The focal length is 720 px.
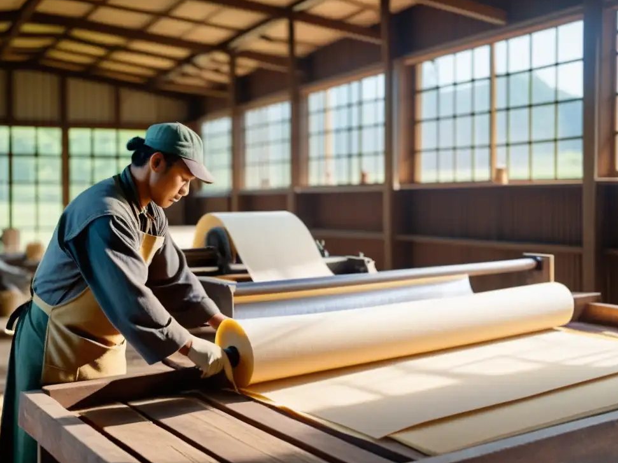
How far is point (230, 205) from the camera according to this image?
475 inches

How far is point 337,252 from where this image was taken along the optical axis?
29.5 feet

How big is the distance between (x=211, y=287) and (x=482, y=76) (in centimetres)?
520

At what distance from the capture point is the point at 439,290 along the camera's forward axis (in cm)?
292

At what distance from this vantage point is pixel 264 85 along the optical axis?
36.3ft

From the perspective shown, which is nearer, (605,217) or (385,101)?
(605,217)

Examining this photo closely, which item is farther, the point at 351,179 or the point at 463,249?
the point at 351,179

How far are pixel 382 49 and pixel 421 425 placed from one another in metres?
6.71

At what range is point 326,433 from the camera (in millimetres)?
1543

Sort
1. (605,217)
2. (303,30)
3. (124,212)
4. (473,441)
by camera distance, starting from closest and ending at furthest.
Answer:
(473,441), (124,212), (605,217), (303,30)

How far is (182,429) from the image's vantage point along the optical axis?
1.56 meters

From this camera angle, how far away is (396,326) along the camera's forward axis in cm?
221

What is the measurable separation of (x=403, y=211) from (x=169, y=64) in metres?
5.75

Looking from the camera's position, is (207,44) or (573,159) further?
(207,44)

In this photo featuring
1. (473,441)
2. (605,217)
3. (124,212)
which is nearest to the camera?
(473,441)

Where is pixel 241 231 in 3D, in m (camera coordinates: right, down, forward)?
(-0.34, 0.00, 3.65)

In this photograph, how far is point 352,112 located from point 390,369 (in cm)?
706

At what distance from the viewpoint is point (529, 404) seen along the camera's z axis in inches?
68.4

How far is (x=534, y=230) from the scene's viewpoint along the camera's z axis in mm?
6322

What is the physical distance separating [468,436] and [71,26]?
903 cm

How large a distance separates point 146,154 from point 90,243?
0.98ft

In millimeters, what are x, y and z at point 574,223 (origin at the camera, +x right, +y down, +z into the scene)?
(2206, -66, 5933)

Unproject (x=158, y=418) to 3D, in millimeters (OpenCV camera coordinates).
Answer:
(-347, 429, 1646)
